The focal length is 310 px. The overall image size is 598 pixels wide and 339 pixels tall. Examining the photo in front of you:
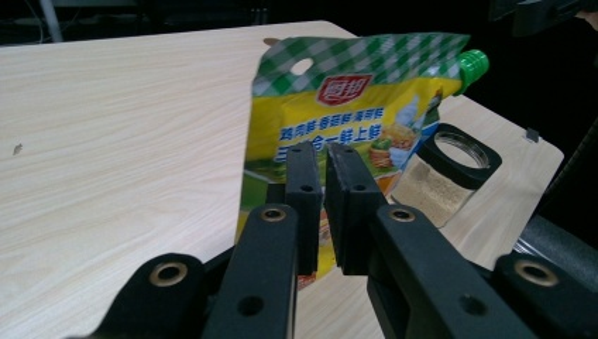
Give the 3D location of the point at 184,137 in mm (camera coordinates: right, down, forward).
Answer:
(-132, -37, 351)

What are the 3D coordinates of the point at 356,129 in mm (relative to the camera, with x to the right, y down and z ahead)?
(27, -19, 146)

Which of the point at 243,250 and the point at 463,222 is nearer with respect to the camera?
the point at 243,250

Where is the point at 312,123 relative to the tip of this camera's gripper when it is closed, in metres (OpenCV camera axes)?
(-0.004, -0.021, 0.016)

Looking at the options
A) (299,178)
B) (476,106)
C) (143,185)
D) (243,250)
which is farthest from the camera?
(476,106)

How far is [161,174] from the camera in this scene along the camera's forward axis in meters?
0.31

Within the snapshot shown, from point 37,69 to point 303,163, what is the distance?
453 mm

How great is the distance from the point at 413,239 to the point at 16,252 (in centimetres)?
28.4

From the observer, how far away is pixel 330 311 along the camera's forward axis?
243 millimetres

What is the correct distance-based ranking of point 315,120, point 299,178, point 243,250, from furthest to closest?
point 315,120, point 299,178, point 243,250

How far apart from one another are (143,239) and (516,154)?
0.55 meters

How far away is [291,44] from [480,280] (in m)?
0.08

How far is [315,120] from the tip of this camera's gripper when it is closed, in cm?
2.8

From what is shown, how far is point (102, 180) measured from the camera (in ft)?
0.94

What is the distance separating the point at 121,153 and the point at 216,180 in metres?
0.10

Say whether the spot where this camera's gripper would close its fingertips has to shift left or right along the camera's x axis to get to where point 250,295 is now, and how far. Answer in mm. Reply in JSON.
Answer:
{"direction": "left", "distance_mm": 18}

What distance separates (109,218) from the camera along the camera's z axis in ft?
0.85

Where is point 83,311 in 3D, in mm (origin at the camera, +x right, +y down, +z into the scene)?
(-145, 96, 205)

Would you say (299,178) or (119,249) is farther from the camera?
(119,249)

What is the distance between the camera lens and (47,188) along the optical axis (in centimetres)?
26.6

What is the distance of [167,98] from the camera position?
1.309ft

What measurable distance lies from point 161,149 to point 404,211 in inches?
12.24

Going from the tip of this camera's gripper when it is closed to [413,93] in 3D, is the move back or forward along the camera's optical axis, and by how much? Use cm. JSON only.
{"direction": "forward", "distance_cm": 4.2}

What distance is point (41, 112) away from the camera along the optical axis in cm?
33.0

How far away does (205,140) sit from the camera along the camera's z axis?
0.36 m

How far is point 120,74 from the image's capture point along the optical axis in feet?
1.36

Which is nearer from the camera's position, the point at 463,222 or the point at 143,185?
the point at 143,185
